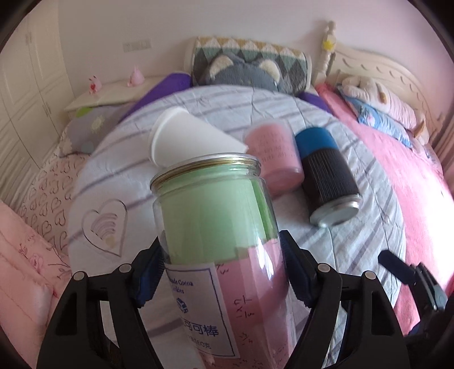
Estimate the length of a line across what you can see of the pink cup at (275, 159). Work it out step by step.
Actual span ≈ 8.5 cm
Opposite edges: (262, 121), (286, 192)
Span in pixels = sqrt((286 - 262)^2 + (192 - 121)^2) = 75 px
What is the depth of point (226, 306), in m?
0.06
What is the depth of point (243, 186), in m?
0.08
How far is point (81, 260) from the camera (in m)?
0.13
